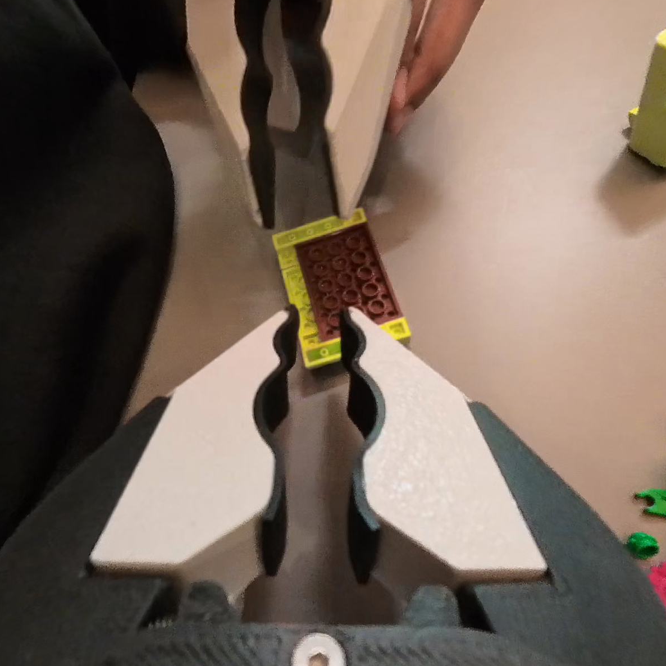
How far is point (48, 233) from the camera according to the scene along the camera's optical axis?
172 mm

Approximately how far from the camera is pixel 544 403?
156 mm

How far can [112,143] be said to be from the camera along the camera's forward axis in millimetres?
205

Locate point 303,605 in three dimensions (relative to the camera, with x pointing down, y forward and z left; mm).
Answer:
(87, 140, 10)

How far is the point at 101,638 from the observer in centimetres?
5.3

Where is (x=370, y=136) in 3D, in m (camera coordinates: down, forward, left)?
(-0.059, 0.140, -0.011)

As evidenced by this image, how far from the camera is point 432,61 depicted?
0.558ft

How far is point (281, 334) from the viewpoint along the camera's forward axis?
0.117 meters

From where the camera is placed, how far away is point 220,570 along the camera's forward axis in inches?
2.56

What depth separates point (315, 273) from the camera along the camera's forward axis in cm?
18.2

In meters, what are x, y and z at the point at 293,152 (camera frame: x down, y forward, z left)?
(-0.091, 0.231, 0.021)

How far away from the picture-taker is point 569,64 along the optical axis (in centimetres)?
22.3
